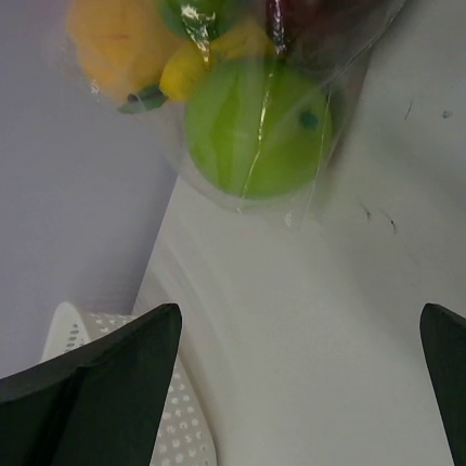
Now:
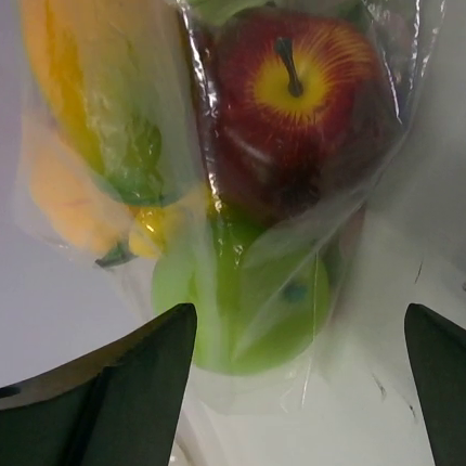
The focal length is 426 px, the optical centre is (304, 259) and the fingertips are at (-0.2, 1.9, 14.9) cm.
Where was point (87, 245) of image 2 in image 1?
[118, 87]
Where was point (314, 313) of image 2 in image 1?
[322, 142]
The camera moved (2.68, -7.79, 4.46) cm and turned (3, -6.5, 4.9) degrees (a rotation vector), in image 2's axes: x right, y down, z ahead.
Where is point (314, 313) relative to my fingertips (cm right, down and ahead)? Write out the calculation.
In image 1: (322, 142)
Lens distortion: small
With the camera's turn undone = (322, 142) rotated by (-3, 6.5, -4.9) degrees = (361, 161)
Shift in y = 161 - 313 = -152 px
Pixels from centre = 161 - 259 = -98 px
Depth = (focal length * move down - pixels from centre * move ahead) / shift = (426 * (-7.79) - (-98) * 4.46) / (-152) = (-3318.54 - (-437.08)) / (-152) = -2881.46 / (-152) = 19.0 cm
Right of the camera = (x - centre x) * depth / focal length = (314 - 304) * 19.0 / 426 = 0.4 cm
Down from the camera = (y - centre y) * depth / focal length = (313 - 259) * 19.0 / 426 = 2.4 cm
Offset = (right, down, depth) - fingertips = (0.4, 2.4, 19.0) - (-0.2, 1.9, 14.9) = (0.6, 0.5, 4.1) cm
Between the fingers? no
